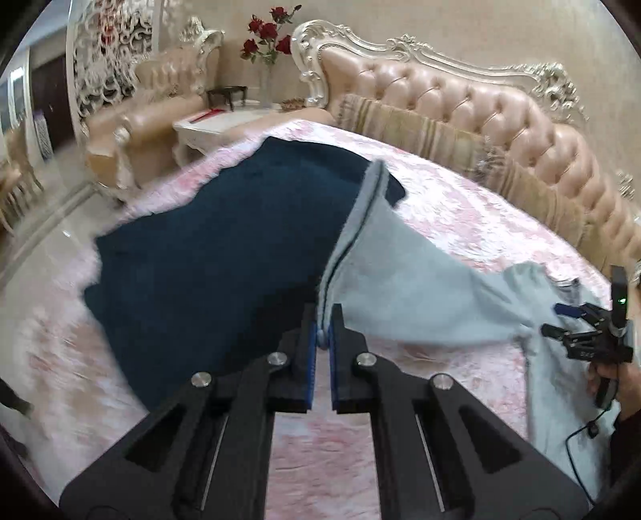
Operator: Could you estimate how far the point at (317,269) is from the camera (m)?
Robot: Around 0.193 metres.
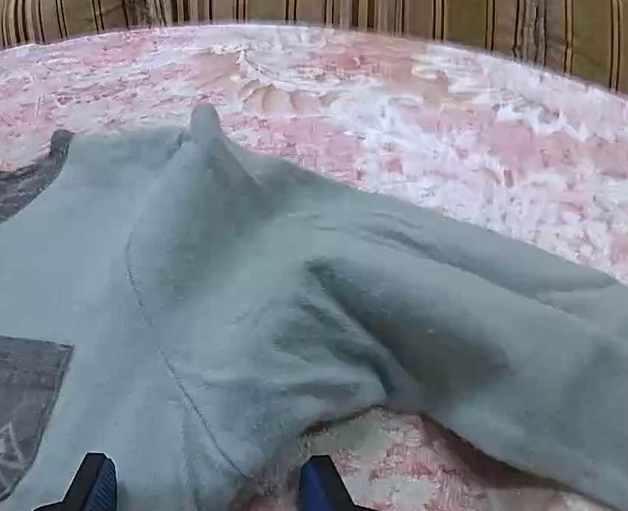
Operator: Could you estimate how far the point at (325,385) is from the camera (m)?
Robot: Around 0.122 metres.
